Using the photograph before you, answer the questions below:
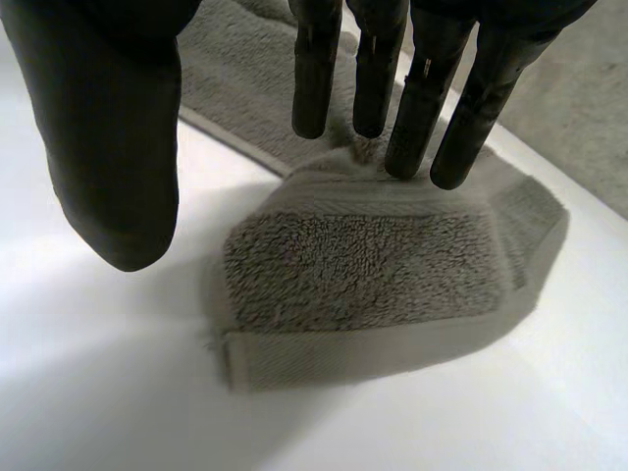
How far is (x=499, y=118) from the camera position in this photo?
0.680 m

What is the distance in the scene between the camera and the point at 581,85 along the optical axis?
0.594 meters

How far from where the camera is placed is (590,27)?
575 millimetres

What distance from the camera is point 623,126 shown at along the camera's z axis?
1.869ft

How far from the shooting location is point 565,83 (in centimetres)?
60.7

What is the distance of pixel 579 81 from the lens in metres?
0.595

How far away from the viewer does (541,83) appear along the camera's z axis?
2.065 feet

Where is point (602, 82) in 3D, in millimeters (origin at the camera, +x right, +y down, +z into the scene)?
(440, -225, 576)

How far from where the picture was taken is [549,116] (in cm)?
63.0

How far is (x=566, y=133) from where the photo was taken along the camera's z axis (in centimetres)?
61.8
